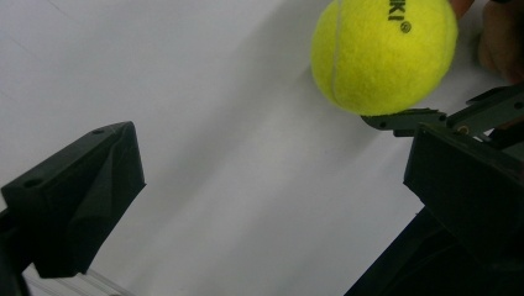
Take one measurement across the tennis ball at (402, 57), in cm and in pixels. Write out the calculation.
Real span ≈ 6.2 cm
Edge pixels: (312, 57), (452, 57)
Span in the image = 452 - 312 = 140 px
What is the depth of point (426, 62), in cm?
11.1
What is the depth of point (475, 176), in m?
0.067
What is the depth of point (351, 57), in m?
0.115
